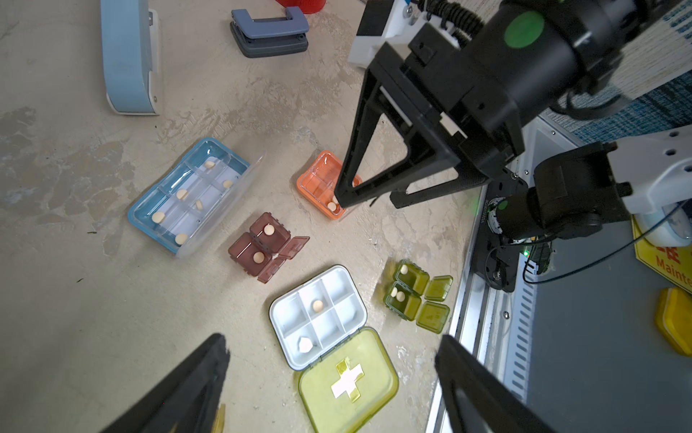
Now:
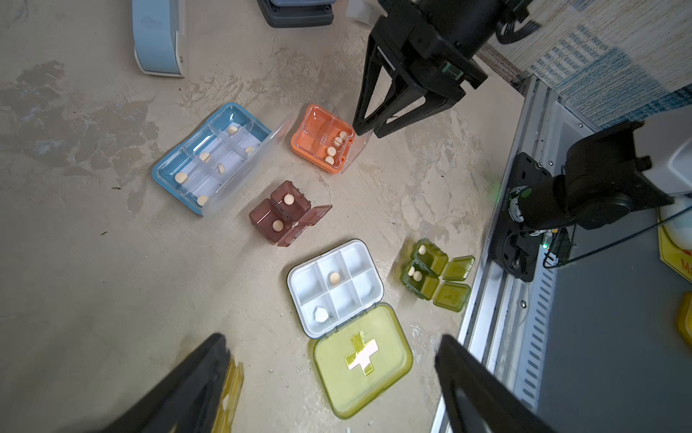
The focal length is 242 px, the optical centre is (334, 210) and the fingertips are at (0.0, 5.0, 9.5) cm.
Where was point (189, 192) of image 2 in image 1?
[167, 230]
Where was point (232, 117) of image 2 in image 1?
[209, 151]
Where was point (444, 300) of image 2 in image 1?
[426, 321]
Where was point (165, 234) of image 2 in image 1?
[143, 275]
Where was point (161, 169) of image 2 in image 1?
[137, 211]
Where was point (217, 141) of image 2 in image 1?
[194, 177]
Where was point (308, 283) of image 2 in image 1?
[291, 313]
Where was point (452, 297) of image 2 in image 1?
[433, 318]
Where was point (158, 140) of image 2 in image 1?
[135, 180]
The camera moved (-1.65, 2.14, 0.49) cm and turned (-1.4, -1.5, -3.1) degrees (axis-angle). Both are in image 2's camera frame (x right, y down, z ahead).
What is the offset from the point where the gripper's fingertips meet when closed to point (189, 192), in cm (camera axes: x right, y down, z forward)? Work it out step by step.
Match in image 1: (167, 230)
Lens distortion: small, but non-square pixels can throw off triangulation
Estimated depth ≈ 23.5 cm
Right of the camera = (x - centre x) × depth / focal length = (189 - 334) × 23.5 / 242 = -14.1 cm
Down from the camera = (y - centre y) × depth / focal length = (192 - 210) × 23.5 / 242 = -1.7 cm
From the fingertips = (right, down, depth) - fingertips = (-14.1, -1.7, 23.5) - (0.0, 5.0, 9.5) = (-14.1, -6.7, 14.0) cm
Between the fingers? no
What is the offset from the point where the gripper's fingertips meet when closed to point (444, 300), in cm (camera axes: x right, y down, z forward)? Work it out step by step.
Match in image 1: (426, 321)
Lens distortion: small, but non-square pixels can throw off triangulation
Estimated depth ≈ 25.7 cm
Right of the camera ≈ 11.7 cm
Down from the camera ≈ 9.0 cm
From the fingertips = (right, down, depth) - fingertips = (11.7, 9.0, 25.7) - (0.0, 5.0, 9.5) = (11.7, 4.0, 16.2) cm
Between the fingers? no
